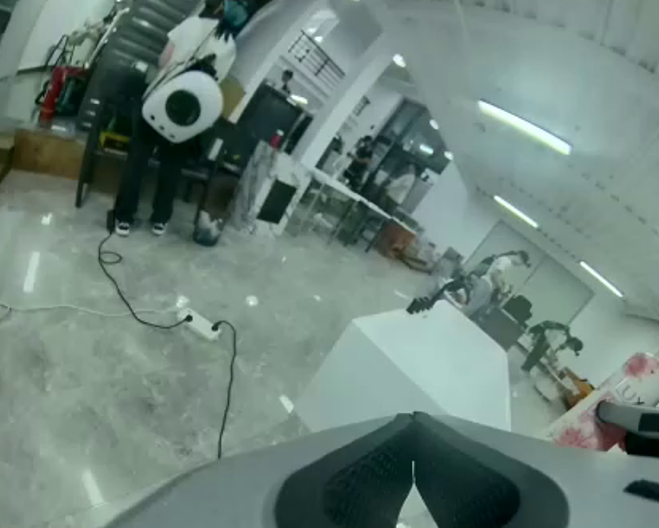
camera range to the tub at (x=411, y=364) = 78 centimetres
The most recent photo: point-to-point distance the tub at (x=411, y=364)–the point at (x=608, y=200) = 361 centimetres
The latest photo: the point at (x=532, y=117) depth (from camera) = 201 centimetres
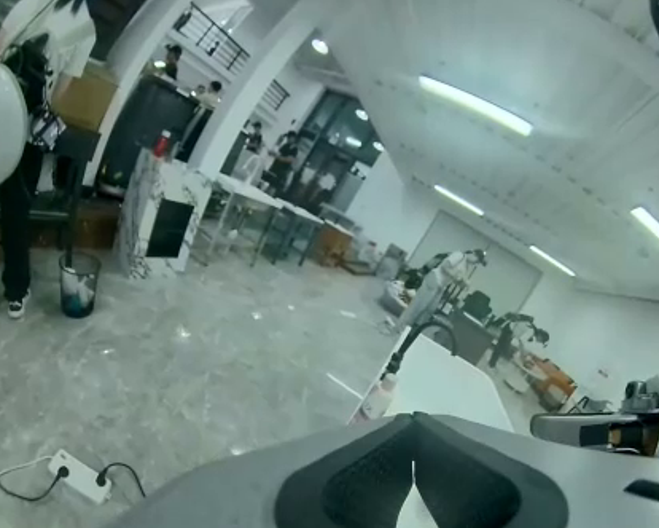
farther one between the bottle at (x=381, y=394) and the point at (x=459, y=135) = the point at (x=459, y=135)
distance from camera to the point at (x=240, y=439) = 94 centimetres
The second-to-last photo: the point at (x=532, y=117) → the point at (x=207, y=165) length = 363 centimetres
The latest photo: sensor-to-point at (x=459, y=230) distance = 439 centimetres
